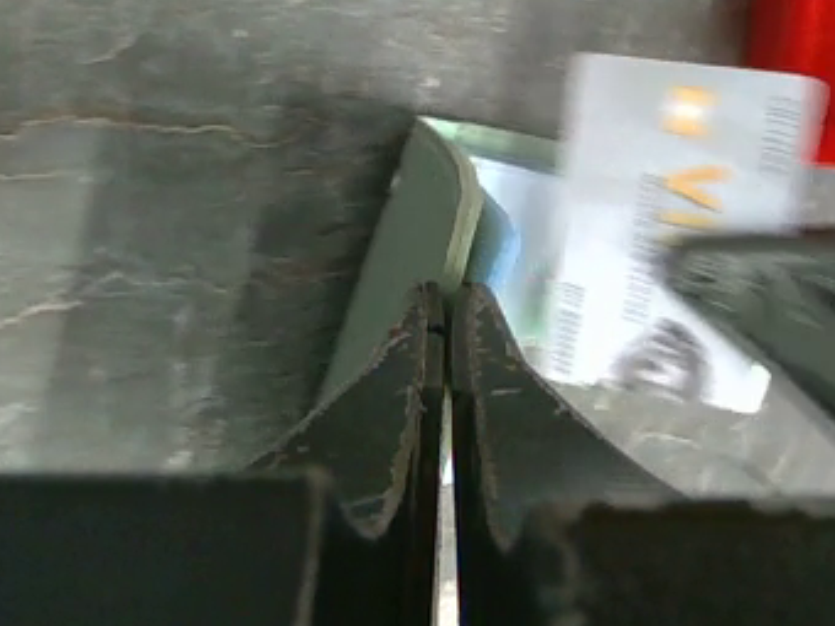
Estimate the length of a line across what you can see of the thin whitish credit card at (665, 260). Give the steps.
True size ≈ 8.2 cm
Opposite edges: (644, 388), (699, 66)
Apparent size = sqrt((699 - 644)^2 + (388 - 66)^2) = 327 px
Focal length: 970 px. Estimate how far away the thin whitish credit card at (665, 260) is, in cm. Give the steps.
Distance from the camera = focal length * true size / apparent size = 970 * 8.2 / 327 = 24.3 cm
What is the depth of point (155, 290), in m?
0.19
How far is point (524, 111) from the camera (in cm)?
26.5
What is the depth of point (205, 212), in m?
0.20
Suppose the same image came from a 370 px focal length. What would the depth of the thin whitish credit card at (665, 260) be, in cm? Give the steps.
Distance from the camera = focal length * true size / apparent size = 370 * 8.2 / 327 = 9.3 cm
